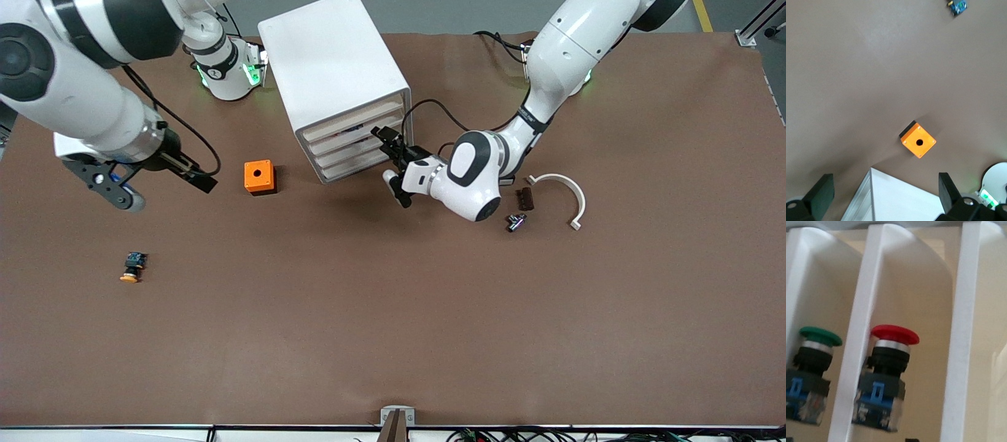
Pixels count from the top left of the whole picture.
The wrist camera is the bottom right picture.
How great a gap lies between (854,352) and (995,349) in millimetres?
319

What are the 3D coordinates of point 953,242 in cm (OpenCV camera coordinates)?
(4.3, -6.8, 23.6)

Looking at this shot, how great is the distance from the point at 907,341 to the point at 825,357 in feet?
0.226

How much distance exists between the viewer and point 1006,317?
339 millimetres

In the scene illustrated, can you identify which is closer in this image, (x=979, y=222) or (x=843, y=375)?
(x=843, y=375)

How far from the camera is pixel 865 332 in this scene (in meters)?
0.197

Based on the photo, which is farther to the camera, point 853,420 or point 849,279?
point 849,279

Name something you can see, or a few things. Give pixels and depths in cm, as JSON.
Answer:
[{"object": "green-capped button", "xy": [811, 374], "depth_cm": 22.8}, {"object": "red-capped button", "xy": [889, 371], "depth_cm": 21.8}]

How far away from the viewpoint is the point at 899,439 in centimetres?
29.8

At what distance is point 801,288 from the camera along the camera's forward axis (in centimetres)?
23.7

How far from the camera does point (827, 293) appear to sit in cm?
28.5

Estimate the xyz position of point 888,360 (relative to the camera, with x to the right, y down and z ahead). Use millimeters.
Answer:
(-6, 21, 218)

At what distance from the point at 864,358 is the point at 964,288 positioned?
0.262 ft

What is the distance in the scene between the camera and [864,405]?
0.665ft

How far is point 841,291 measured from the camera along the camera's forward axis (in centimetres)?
31.0

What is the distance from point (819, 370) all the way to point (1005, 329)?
9.57 inches

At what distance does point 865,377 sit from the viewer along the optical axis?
0.209 m
